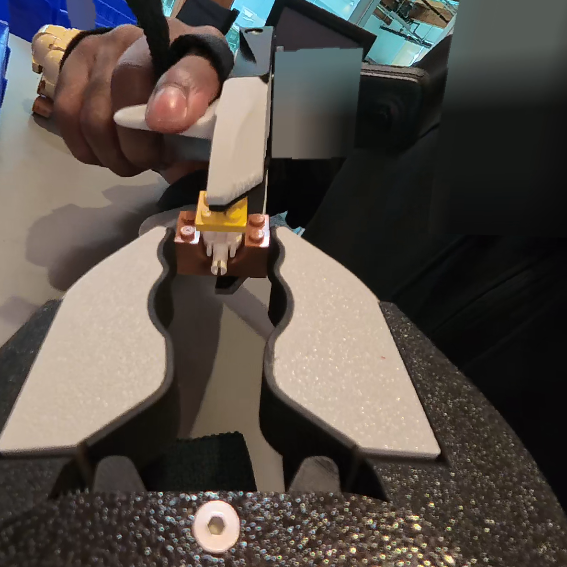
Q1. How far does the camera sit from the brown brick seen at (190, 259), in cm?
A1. 12.6 cm

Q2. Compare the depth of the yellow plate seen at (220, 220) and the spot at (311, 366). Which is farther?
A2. The yellow plate seen at (220, 220)

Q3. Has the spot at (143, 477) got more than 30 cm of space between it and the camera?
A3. No

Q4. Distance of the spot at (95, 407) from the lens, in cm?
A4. 6.4 cm

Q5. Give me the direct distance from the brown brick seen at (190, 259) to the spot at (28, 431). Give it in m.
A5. 0.076 m

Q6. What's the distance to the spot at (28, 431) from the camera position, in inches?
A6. 2.3 in

